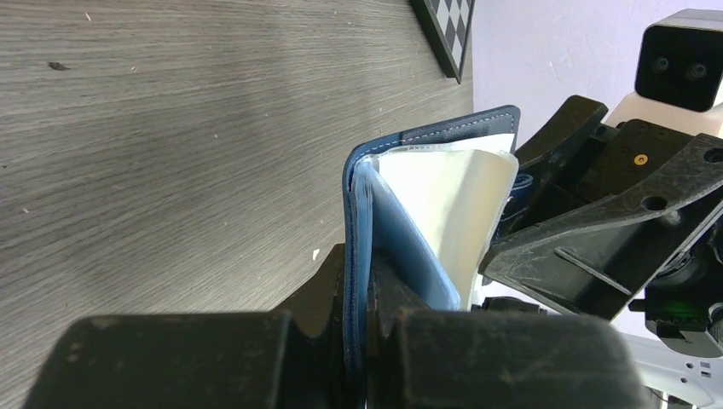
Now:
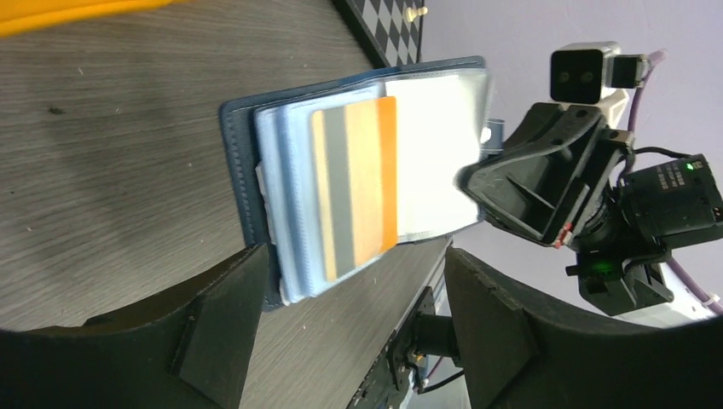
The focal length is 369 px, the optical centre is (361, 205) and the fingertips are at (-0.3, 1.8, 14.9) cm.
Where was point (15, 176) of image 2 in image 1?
[8, 147]
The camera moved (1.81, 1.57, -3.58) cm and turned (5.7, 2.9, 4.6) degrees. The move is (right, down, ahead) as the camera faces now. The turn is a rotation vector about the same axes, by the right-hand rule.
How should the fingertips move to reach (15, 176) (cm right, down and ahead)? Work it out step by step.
Match in image 1: (8, 147)
Lens distortion: small
Corrected for the turn = (8, 147) rotated by (-5.7, -2.9, -4.6) degrees = (-29, 213)
Disparity in x = -29 − 15 = -44 px
Pixels from centre = -29 − 361 = -390 px
Depth = (focal length × move right − pixels from centre × move ahead) / disparity = (369 × 1.81 − (-390) × (-3.58)) / (-44) = (667.89 − 1396.2) / (-44) = -728.31 / (-44) = 16.6 cm
Right of the camera ≈ -15.8 cm
Down from the camera ≈ -1.3 cm
Offset = (right, down, depth) − fingertips = (-15.8, -1.3, 16.6) − (-0.3, 1.8, 14.9) = (-15.5, -3.1, 1.7) cm
Between the fingers? no
